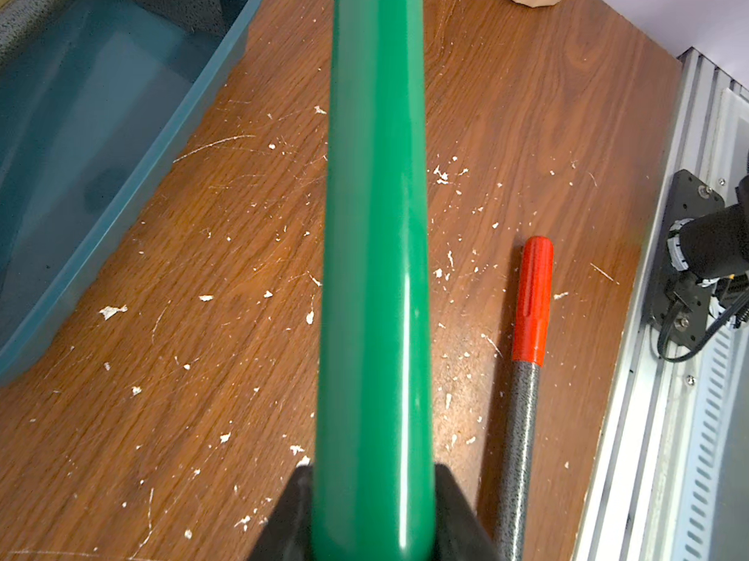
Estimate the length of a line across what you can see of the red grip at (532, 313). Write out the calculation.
Physical size ~ 10.5 cm
Edge pixels: (528, 361), (539, 236)
Size in the image = sqrt((539 - 528)**2 + (361 - 236)**2) = 125 px
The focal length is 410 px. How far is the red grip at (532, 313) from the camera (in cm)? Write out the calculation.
Distance = focal length * physical size / size in the image = 410 * 10.5 / 125 = 34.4 cm
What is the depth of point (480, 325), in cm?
35.6
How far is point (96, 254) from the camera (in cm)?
23.4
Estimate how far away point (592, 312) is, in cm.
39.6
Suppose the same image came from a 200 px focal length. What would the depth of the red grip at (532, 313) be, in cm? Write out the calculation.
Distance = focal length * physical size / size in the image = 200 * 10.5 / 125 = 16.8 cm
